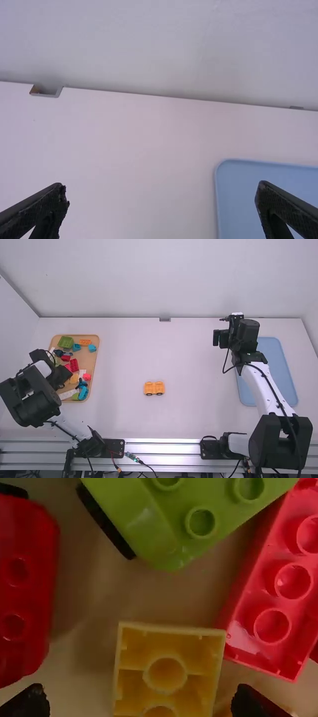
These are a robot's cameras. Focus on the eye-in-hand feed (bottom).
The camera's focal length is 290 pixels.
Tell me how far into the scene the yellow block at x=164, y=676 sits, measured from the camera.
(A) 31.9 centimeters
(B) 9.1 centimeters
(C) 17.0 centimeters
B

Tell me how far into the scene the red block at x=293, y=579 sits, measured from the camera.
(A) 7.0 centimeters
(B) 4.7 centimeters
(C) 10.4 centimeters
C

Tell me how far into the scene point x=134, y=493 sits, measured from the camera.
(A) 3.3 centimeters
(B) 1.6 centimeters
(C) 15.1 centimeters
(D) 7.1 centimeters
D

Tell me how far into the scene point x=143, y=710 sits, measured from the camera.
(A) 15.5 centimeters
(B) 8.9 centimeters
B

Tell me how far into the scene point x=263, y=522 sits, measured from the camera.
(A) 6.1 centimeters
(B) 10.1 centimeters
B

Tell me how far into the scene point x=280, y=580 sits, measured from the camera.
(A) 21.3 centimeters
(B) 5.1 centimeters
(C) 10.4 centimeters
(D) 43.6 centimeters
C

